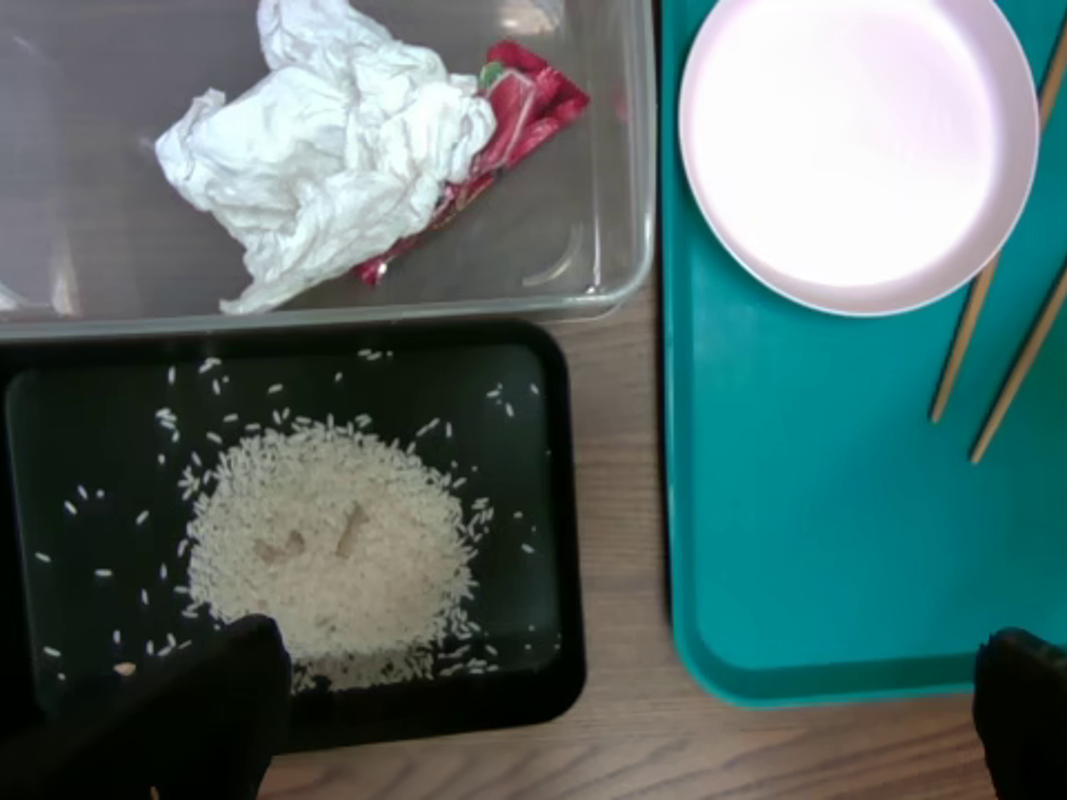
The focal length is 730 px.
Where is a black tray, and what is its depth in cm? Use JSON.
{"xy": [78, 436], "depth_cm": 33.4}
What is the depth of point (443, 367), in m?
0.35
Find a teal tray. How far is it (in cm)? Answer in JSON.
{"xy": [868, 552], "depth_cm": 38.9}
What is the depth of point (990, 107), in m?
0.37
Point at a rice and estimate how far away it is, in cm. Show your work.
Pixel: (359, 581)
Edge pixels: (207, 494), (454, 622)
Apparent size = √((454 - 207)² + (622 - 494)²) = 278 px
Real size ≈ 13.3 cm
Distance = focal length · real size / apparent size = 730 · 13.3 / 278 = 34.9 cm
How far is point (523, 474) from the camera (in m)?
0.36
